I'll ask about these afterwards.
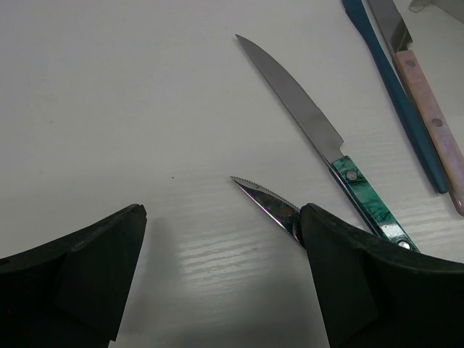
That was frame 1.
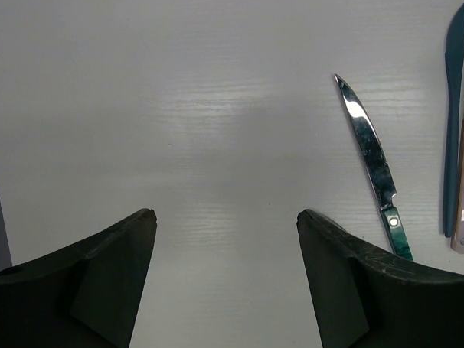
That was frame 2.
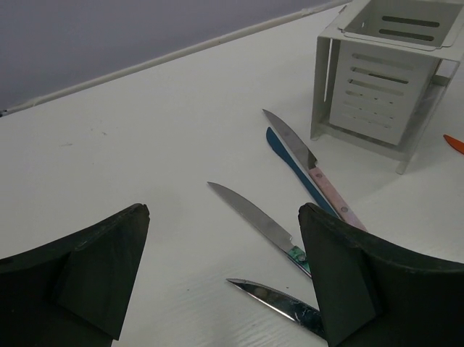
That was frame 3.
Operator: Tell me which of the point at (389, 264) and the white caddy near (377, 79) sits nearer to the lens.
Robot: point at (389, 264)
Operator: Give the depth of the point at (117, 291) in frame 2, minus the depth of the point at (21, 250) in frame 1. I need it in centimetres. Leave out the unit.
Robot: -6
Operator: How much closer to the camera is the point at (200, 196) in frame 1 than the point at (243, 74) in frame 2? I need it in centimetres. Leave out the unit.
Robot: 7
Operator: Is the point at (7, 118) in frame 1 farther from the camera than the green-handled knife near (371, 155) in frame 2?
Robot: No.
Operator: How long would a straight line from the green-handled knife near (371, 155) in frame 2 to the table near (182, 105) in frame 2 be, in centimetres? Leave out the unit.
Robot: 16
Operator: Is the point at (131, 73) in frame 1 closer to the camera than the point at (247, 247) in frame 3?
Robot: Yes.
